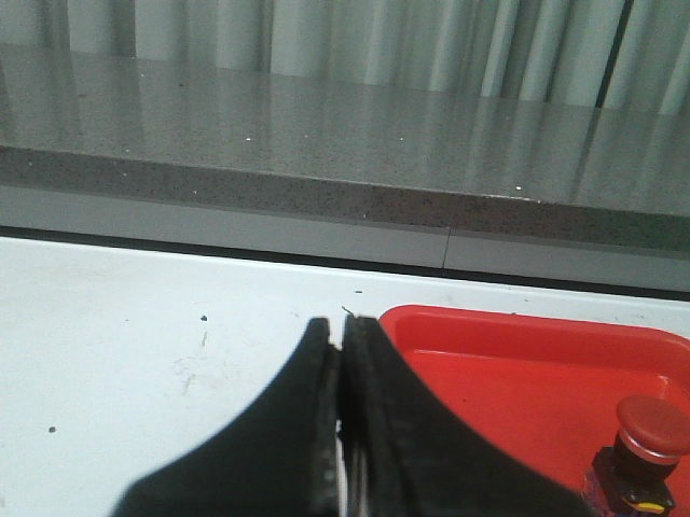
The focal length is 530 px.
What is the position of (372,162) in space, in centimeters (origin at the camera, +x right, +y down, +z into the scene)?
(2.9, -8.0, 58.3)

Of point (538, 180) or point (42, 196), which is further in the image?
point (538, 180)

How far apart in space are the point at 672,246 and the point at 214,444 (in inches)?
22.45

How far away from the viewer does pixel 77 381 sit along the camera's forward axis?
1.198 feet

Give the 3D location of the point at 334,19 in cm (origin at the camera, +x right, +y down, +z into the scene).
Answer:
(-2.2, -43.0, 106.3)

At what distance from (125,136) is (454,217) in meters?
0.363

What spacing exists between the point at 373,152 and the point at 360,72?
52.1 centimetres

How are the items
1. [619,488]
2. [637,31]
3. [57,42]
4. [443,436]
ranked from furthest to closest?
[57,42] → [637,31] → [619,488] → [443,436]

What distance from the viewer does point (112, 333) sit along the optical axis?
0.417 m

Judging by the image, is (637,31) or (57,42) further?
(57,42)

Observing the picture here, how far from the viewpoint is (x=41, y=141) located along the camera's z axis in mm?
530

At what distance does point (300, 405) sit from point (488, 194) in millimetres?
464

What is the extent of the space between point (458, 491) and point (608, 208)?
517 millimetres

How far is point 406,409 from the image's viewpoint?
8.1cm

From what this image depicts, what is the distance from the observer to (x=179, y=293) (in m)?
0.478

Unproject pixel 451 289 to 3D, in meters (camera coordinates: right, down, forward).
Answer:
(0.107, 0.055, 0.535)

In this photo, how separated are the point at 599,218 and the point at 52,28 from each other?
1.101m

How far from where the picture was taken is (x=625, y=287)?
563mm

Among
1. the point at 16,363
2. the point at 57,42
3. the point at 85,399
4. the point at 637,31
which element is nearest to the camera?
the point at 85,399

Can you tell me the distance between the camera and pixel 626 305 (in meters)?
0.538

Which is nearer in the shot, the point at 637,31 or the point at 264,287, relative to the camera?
the point at 264,287

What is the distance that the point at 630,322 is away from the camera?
507 millimetres

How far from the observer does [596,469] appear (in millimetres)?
293
